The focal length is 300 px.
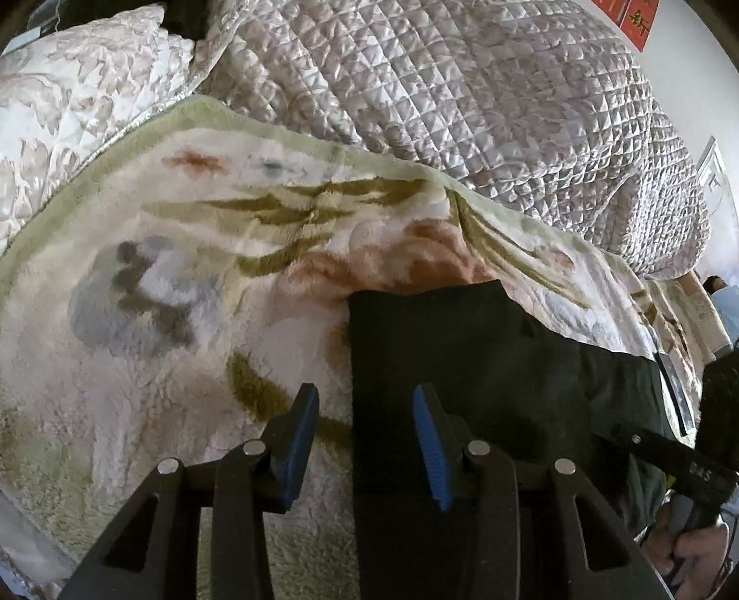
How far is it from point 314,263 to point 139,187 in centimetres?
16.1

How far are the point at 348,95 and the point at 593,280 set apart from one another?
1.577ft

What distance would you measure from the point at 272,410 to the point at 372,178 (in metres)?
0.291

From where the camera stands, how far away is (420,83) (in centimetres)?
35.9

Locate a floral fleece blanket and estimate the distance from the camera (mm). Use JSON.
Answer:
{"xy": [174, 280], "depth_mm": 143}

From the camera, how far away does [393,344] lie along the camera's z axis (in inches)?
6.31

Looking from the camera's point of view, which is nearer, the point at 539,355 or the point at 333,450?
the point at 333,450

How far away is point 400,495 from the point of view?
0.101 metres

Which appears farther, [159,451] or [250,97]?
[250,97]

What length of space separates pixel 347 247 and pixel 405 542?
0.200 m

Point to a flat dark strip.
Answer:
[676,391]

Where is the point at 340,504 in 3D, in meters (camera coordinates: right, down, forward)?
(-0.012, 0.087, 0.104)

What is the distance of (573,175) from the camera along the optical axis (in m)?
0.437

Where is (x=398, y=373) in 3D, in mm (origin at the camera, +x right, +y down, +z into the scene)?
(15, 37, 149)

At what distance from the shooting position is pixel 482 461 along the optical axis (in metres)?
0.067

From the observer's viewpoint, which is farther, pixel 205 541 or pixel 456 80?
pixel 456 80

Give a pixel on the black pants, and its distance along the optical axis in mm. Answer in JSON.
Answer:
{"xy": [474, 367], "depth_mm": 163}

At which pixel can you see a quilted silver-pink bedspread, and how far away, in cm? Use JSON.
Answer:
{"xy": [441, 77], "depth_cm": 35.6}

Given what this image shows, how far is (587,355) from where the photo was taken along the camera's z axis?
0.224 meters

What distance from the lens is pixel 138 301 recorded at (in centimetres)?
12.3

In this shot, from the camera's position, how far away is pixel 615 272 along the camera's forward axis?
475 millimetres

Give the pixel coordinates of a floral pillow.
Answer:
(68, 106)
